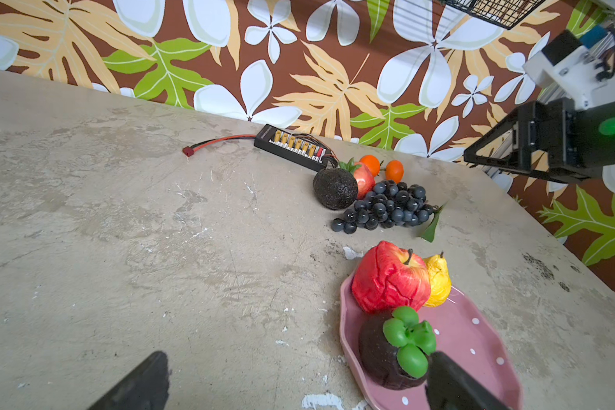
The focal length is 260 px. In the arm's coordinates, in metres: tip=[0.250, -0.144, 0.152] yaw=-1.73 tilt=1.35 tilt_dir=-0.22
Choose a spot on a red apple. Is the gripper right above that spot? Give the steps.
Red apple: pixel (391, 278)
Spot straight below the gripper: below the image
Error right in the image ~ 0.112 m
Error up in the image ~ 0.115 m
Image right, in the arm's axes = (cos(yaw), sin(yaw)) = (cos(-1.73), sin(-1.73)) = (-0.159, -0.987)
Image up, in the arm's axes = (-sin(yaw), cos(yaw)) = (0.987, -0.159)
Move = error right * image right + error up * image up = 0.112 * (-0.159, -0.987) + 0.115 * (0.987, -0.159) = (0.096, -0.129) m
Goal = tip + move = (0.250, -0.144) + (0.096, -0.129) = (0.346, -0.273) m
Length of the move = sqrt(0.096**2 + (-0.129)**2) = 0.161 m
Lined up (within 0.02 m)? 0.161 >= 0.02, so no
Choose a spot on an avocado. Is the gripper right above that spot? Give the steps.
Avocado: pixel (334, 184)
Spot straight below the gripper: below the image
Error right in the image ~ 0.081 m
Error up in the image ~ 0.278 m
Image right, in the arm's axes = (cos(yaw), sin(yaw)) = (cos(-1.73), sin(-1.73)) = (-0.159, -0.987)
Image up, in the arm's axes = (-sin(yaw), cos(yaw)) = (0.987, -0.159)
Move = error right * image right + error up * image up = 0.081 * (-0.159, -0.987) + 0.278 * (0.987, -0.159) = (0.262, -0.124) m
Goal = tip + move = (0.250, -0.144) + (0.262, -0.124) = (0.512, -0.268) m
Length of the move = sqrt(0.262**2 + (-0.124)**2) = 0.290 m
Lined up (within 0.02 m)? 0.290 >= 0.02, so no
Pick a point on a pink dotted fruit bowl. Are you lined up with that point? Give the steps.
Pink dotted fruit bowl: pixel (469, 341)
Spot straight below the gripper: below the image
Error right in the image ~ 0.244 m
Error up in the image ~ 0.106 m
Image right, in the arm's axes = (cos(yaw), sin(yaw)) = (cos(-1.73), sin(-1.73)) = (-0.159, -0.987)
Image up, in the arm's axes = (-sin(yaw), cos(yaw)) = (0.987, -0.159)
Move = error right * image right + error up * image up = 0.244 * (-0.159, -0.987) + 0.106 * (0.987, -0.159) = (0.066, -0.258) m
Goal = tip + move = (0.250, -0.144) + (0.066, -0.258) = (0.316, -0.402) m
Length of the move = sqrt(0.066**2 + (-0.258)**2) = 0.266 m
Lined up (within 0.02 m)? 0.266 >= 0.02, so no
